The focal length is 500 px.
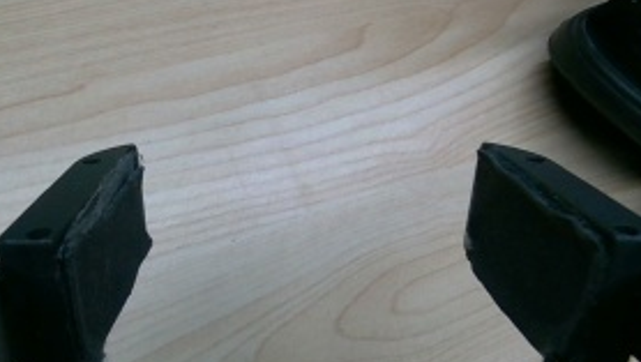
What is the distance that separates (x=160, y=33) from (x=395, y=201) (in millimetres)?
129

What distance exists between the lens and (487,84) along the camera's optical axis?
0.798 ft

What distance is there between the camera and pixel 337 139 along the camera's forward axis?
0.691 ft

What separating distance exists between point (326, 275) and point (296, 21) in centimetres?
12.8

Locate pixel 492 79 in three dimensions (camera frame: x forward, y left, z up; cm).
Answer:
(24.6, -8.0, 4.8)

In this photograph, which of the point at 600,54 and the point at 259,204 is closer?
the point at 259,204

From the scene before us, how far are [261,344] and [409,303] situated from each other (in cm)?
5.4

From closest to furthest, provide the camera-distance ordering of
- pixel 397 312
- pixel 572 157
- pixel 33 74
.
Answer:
pixel 397 312, pixel 33 74, pixel 572 157

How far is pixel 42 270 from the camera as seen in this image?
68mm

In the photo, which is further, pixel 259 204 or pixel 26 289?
pixel 259 204

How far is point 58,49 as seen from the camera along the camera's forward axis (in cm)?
20.9

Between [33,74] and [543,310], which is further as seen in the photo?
[33,74]

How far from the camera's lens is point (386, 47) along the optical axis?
24.4 cm

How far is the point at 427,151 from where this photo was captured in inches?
8.51

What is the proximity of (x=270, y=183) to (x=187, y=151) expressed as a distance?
0.04 m

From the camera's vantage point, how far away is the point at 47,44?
0.687ft

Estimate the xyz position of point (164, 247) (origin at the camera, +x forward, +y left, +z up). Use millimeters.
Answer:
(173, 55, -24)

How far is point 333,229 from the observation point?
0.619ft

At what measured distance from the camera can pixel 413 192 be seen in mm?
204

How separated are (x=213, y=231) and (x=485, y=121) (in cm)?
13.1

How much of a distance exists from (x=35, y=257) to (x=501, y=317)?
0.16 meters

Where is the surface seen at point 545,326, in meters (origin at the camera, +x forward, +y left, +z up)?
(0.087, -0.037, -0.024)

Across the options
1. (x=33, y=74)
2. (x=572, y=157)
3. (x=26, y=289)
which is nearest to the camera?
(x=26, y=289)
